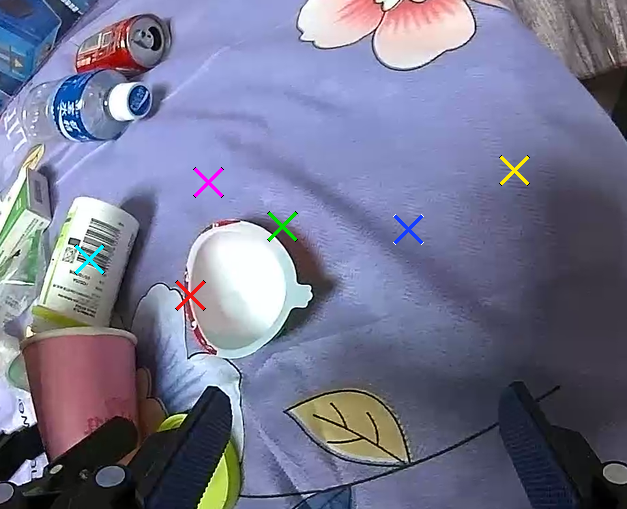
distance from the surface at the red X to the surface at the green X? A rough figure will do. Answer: Straight line: 54 mm.
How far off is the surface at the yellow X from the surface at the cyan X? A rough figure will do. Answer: 225 mm or so.
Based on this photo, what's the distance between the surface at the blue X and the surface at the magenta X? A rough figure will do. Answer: About 128 mm apart.
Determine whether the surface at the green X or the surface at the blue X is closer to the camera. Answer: The surface at the blue X is closest.
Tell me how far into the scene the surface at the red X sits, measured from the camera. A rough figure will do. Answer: I'd say 185 mm.
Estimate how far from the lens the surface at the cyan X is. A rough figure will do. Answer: Its depth is about 220 mm.
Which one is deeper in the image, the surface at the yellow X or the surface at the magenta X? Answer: The farther one is the surface at the magenta X.
